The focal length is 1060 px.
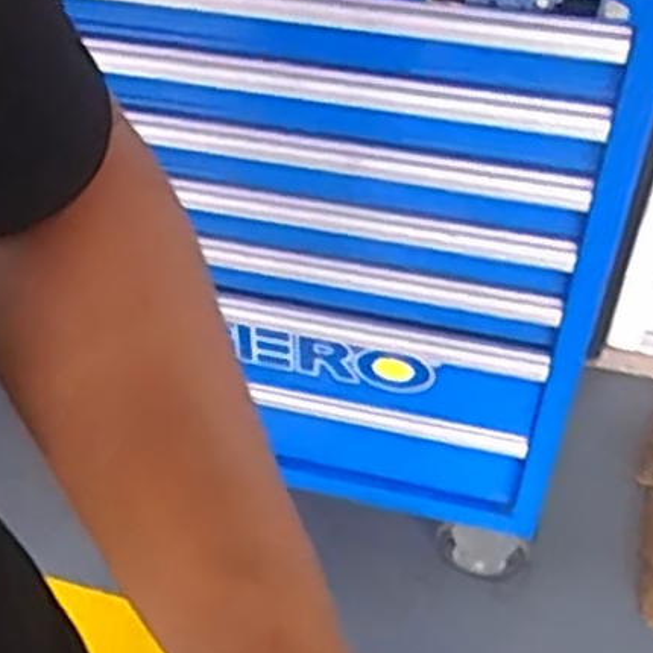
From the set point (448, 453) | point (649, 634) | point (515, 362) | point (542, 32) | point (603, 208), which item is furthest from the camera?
point (649, 634)

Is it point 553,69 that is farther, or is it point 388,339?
point 388,339

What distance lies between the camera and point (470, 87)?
2.929ft

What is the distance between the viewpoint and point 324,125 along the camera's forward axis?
96.7 cm

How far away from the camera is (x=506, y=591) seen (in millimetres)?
1517

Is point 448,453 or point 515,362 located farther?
point 448,453

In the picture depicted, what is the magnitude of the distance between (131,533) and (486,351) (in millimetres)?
814

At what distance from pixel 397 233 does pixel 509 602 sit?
0.710 m

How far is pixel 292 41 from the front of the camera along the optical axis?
91.1cm

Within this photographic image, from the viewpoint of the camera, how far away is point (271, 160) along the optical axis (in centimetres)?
100.6

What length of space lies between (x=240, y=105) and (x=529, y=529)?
2.276 feet

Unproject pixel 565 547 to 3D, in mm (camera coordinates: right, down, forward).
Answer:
(340, 316, 1540)

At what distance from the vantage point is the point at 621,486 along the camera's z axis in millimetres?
1560

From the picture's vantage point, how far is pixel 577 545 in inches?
60.53

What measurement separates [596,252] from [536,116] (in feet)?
0.545

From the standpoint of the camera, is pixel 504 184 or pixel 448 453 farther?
pixel 448 453

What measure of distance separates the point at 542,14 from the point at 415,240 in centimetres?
27.7

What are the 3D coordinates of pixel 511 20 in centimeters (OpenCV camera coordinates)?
(14.2, -23.6, 83.3)

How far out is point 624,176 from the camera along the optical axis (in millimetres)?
937

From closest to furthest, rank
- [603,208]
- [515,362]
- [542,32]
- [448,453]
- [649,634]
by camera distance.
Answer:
[542,32], [603,208], [515,362], [448,453], [649,634]

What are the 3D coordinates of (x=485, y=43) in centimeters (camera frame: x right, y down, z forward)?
(12.5, -22.5, 85.5)

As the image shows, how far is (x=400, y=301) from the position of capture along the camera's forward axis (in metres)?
1.112

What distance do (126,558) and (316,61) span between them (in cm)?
65.8
